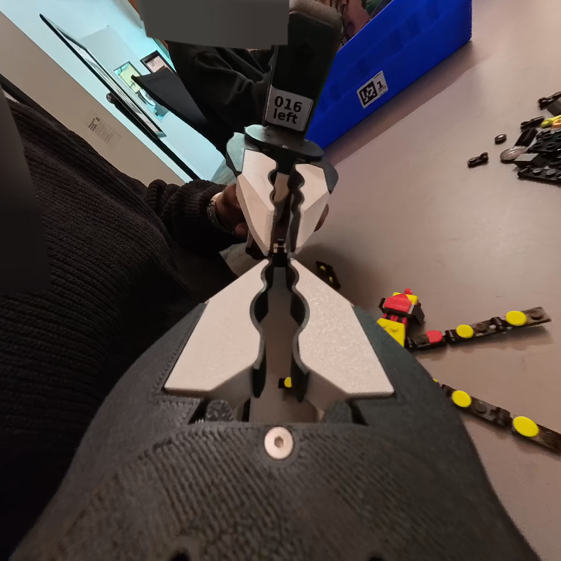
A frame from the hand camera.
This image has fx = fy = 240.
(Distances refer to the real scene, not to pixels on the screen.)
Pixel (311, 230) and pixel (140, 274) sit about 19 centimetres from each other.
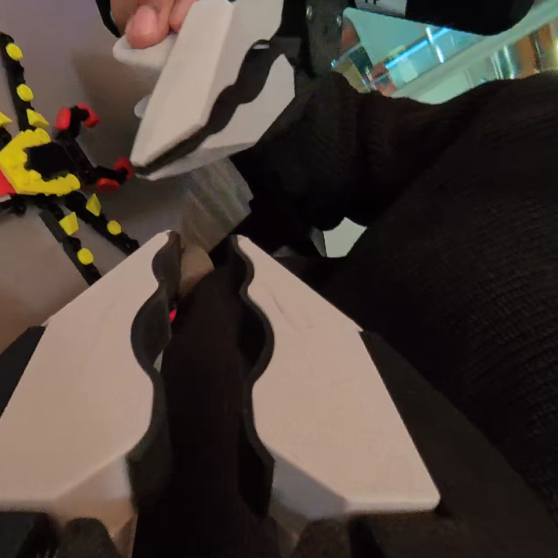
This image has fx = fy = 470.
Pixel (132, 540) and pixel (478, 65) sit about 483 centimetres from each other.
